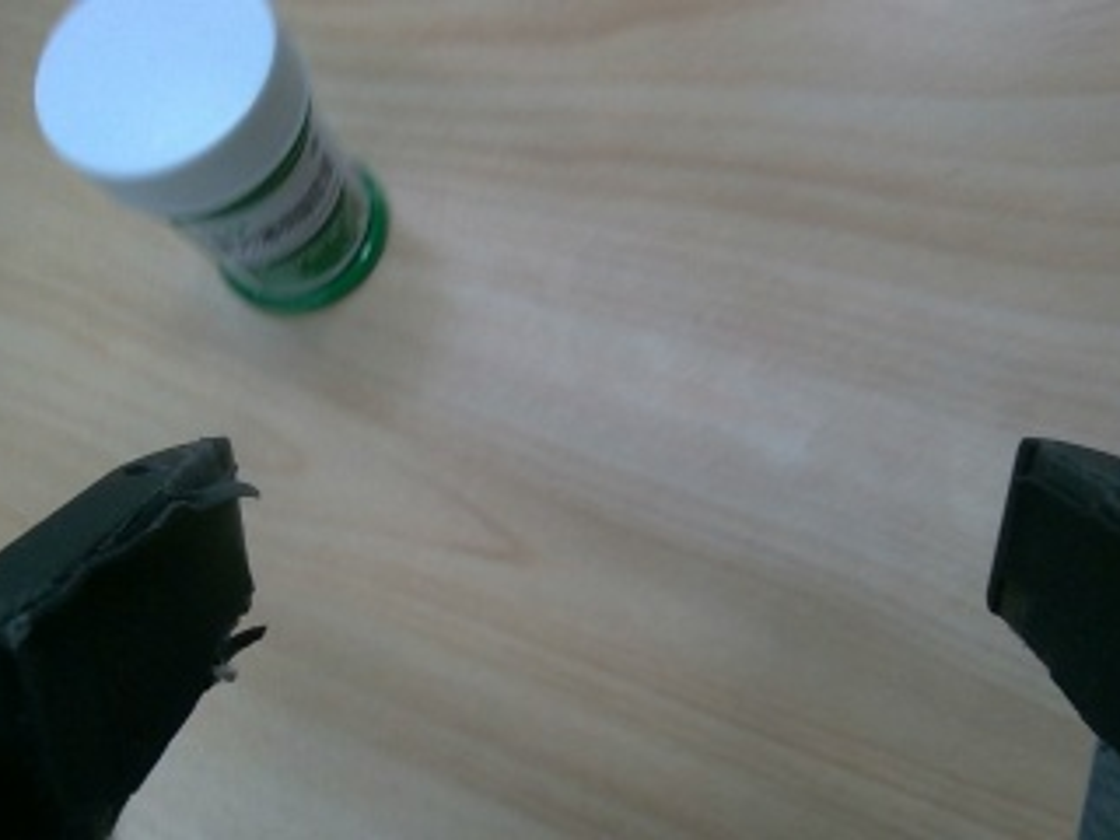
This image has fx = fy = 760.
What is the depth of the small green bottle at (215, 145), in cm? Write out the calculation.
Real size ≈ 3.4 cm
Edges: (162, 216), (293, 43)
Size in pixels = √((293 − 162)² + (216 − 43)²) = 217 px
Depth = focal length × real size ÷ size in pixels = 760 × 3.4 ÷ 217 = 11.9 cm
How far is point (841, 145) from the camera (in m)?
0.16
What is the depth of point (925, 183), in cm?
15.1
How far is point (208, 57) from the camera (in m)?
0.12
